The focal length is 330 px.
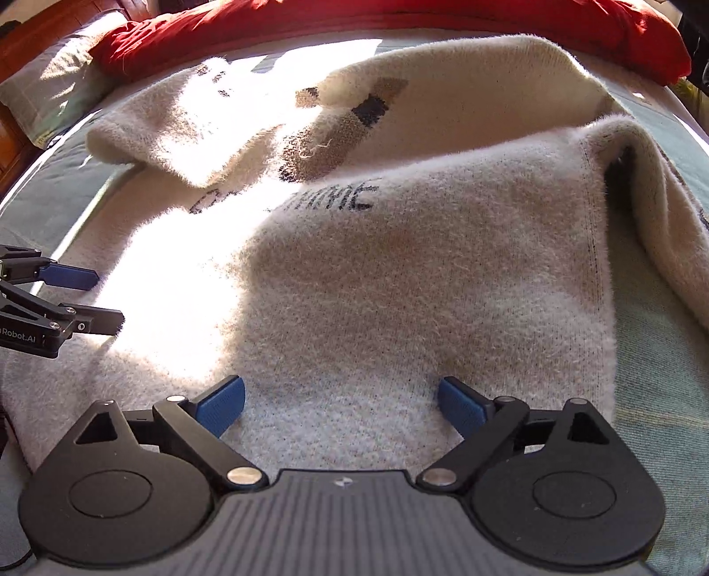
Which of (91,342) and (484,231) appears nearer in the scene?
(484,231)

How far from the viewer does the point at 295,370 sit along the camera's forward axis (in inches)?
6.38

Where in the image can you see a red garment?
(399, 22)

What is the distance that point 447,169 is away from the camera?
182 millimetres

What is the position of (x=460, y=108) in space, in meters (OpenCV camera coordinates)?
(0.097, -0.162, 0.226)

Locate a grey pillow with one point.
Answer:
(48, 92)

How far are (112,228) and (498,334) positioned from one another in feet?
1.096

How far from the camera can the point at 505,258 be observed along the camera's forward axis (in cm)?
16.1

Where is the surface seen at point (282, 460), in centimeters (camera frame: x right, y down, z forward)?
(-2.9, 7.4, 14.3)

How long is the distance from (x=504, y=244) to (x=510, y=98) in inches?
6.40

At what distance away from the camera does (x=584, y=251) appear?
0.487ft

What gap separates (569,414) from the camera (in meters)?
0.072

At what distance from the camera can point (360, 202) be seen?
0.184m

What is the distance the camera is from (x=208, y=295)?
0.633ft

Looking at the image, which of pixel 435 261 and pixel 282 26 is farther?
pixel 282 26

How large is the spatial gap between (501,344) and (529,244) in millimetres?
61

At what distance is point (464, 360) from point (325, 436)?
75 millimetres

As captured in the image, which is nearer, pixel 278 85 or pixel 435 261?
pixel 435 261

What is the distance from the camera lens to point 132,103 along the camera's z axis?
9.55 inches
